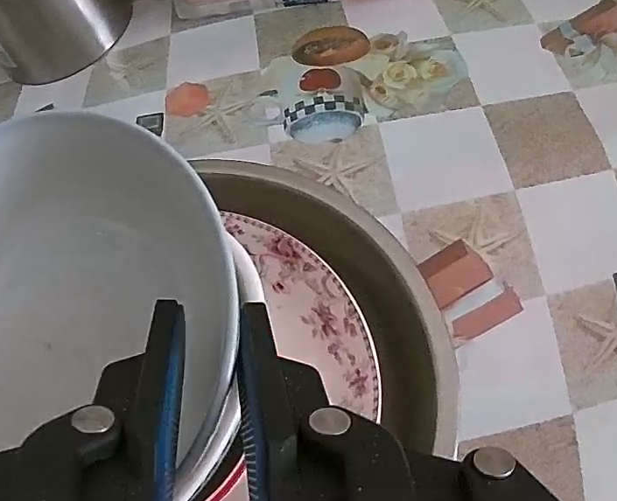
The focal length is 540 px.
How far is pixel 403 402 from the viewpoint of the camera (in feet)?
0.63

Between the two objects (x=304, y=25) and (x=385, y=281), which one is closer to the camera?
(x=385, y=281)

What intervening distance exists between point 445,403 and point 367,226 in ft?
0.27

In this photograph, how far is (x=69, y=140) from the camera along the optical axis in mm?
134

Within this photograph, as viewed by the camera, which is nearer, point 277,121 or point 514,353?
point 514,353

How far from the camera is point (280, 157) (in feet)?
1.03

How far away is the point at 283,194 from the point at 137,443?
0.18 m

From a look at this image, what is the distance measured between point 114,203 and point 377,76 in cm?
23.3

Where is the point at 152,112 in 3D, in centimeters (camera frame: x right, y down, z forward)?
(-10.4, -9.3, 34.3)

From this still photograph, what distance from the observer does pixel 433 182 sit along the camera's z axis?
0.964 ft

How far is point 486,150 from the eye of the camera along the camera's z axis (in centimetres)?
29.8

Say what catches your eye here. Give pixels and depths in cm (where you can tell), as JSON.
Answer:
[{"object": "red-rimmed white bowl", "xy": [227, 494]}, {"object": "floral plate", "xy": [325, 311], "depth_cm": 22.5}]

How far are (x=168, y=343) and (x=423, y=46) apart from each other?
0.30m

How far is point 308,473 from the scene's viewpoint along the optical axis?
0.08m

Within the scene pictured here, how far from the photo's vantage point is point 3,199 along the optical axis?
0.14 m

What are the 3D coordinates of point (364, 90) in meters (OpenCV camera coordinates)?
(0.037, -0.099, 0.327)

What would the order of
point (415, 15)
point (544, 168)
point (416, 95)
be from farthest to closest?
point (415, 15) > point (416, 95) > point (544, 168)

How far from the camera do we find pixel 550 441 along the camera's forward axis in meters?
0.23
